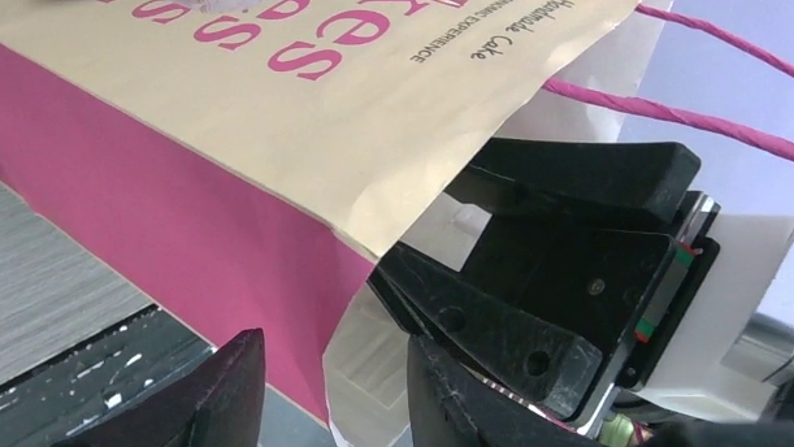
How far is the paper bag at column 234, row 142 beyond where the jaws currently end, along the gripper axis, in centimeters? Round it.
3
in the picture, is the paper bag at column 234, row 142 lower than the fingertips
No.
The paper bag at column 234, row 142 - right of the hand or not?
No.
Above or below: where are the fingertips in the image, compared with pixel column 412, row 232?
Below.
